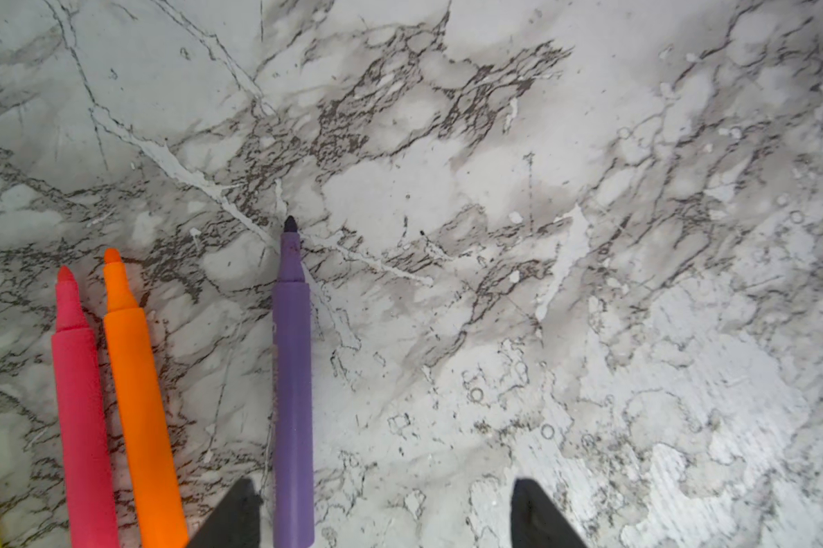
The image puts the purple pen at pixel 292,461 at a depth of 0.175 meters.
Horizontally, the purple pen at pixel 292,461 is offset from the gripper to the left.
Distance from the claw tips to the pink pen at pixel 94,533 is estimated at 0.145 meters.
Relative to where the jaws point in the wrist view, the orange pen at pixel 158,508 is 0.076 meters down.
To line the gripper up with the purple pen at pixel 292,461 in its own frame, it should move 0.033 meters left and 0.062 meters down.
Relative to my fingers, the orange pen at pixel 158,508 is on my left.
